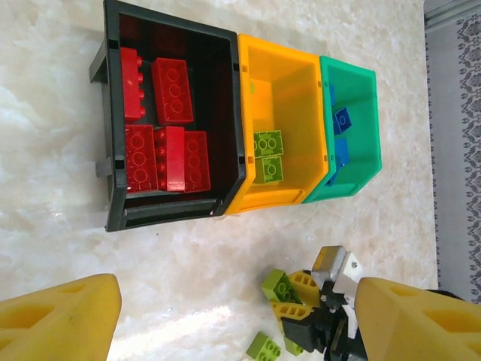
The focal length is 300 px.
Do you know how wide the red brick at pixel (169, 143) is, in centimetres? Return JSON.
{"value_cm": 2.7}

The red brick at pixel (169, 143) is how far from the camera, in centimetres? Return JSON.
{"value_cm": 28.7}

